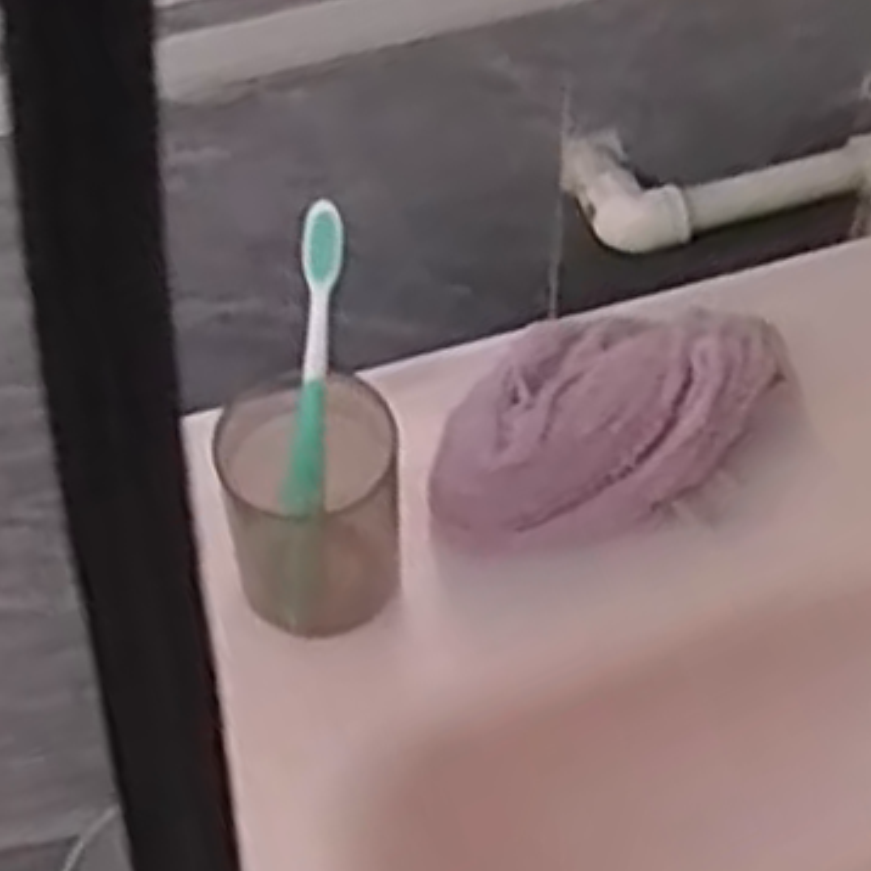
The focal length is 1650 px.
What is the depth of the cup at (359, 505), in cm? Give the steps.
Edge pixels: (332, 373), (332, 637)
Actual span: about 11.5 cm
Span in the image = 637 - 373 = 264 px
Distance from the camera = focal length * actual span / span in the image = 1650 * 11.5 / 264 = 71.9 cm
